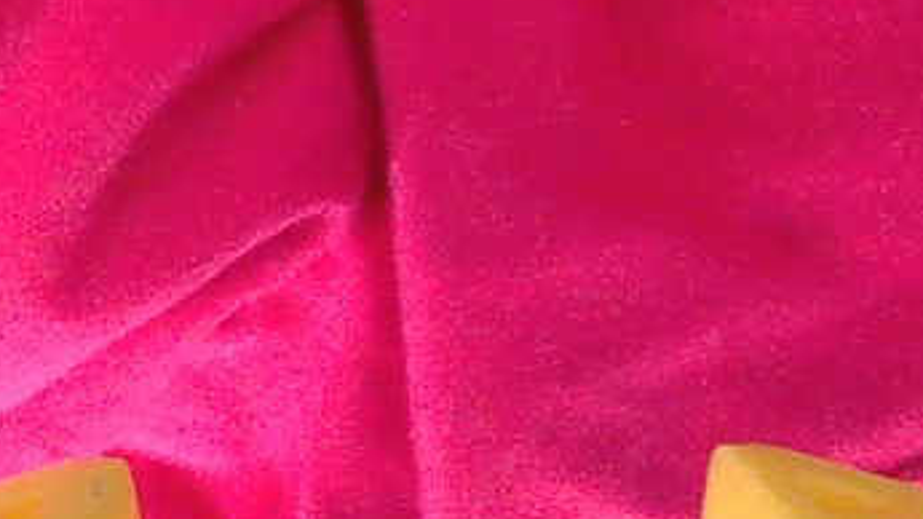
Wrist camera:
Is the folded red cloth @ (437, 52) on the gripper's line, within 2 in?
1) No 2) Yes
2
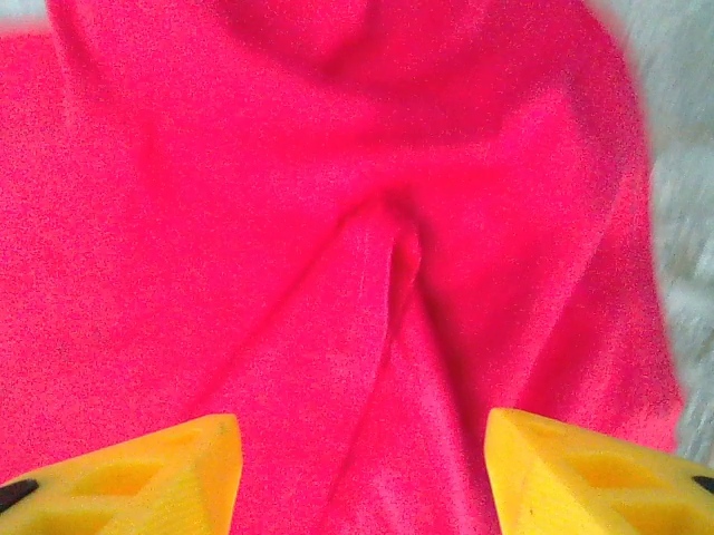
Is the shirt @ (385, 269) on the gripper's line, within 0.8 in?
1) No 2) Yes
2
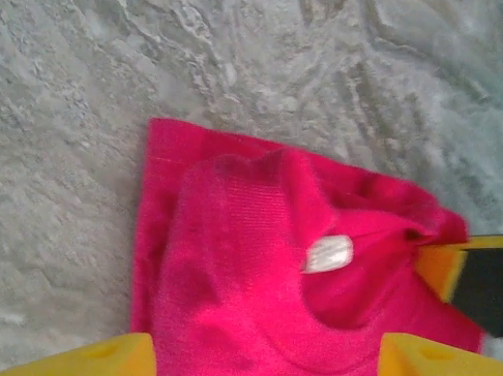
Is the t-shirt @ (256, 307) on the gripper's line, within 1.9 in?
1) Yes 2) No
1
